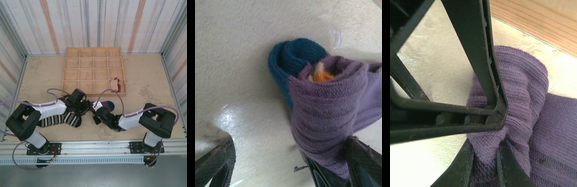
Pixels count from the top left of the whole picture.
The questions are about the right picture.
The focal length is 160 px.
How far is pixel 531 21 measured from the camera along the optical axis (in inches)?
5.78

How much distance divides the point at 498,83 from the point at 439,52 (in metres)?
0.102

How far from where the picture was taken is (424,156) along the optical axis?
0.373ft

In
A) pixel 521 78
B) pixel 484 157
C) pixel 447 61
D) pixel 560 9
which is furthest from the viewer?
pixel 447 61

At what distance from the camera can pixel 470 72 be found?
144 mm

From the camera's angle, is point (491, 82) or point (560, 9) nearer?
point (491, 82)

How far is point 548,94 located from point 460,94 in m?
0.074

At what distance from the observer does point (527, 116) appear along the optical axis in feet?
0.296

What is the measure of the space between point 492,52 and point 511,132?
0.044 m

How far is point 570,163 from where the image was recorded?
9.6cm

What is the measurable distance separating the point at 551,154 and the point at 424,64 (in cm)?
13.2

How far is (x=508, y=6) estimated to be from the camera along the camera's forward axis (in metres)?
0.150

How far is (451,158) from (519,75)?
0.076 metres

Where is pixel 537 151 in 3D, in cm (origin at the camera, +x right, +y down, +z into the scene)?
(3.6, 3.9, 10.3)

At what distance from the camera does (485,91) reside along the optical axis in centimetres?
8.1

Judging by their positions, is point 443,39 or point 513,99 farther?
point 443,39

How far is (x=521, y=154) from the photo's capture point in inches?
3.28

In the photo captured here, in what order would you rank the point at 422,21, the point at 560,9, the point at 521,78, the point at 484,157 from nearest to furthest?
the point at 484,157 → the point at 521,78 → the point at 560,9 → the point at 422,21

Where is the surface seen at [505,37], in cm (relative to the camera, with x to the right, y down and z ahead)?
(2.3, -5.8, 16.1)

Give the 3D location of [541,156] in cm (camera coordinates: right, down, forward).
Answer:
(3.8, 4.1, 10.1)

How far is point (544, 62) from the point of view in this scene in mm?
145

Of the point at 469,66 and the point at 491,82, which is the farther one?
the point at 469,66
